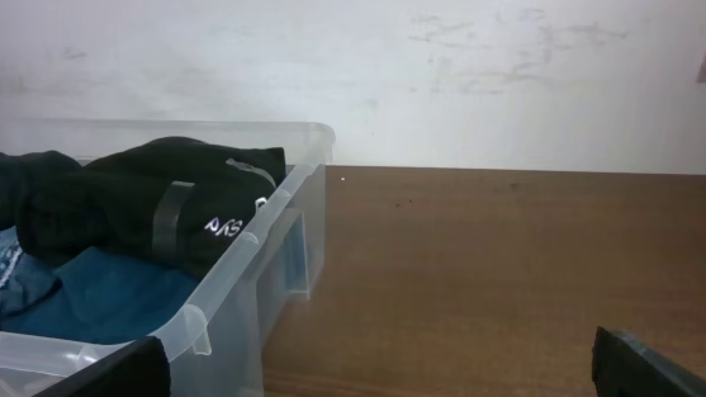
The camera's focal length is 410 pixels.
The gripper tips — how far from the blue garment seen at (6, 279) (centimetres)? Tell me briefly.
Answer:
About 25.7 centimetres.
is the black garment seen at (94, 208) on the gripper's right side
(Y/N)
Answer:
N
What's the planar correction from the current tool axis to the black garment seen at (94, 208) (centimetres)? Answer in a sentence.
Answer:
It's 15.4 centimetres to the left and 2.6 centimetres down.
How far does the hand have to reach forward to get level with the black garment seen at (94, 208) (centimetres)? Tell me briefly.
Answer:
Approx. 13.8 centimetres.
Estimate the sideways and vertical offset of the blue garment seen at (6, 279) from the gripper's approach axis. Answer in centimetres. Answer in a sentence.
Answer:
In gripper coordinates, pointing the fingers straight at the blue garment seen at (6, 279) calls for a shift of 21.2 centimetres to the left and 6.8 centimetres down.
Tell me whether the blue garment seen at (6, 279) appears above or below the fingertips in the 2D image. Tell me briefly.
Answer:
The blue garment seen at (6, 279) appears above the fingertips in the 2D image.
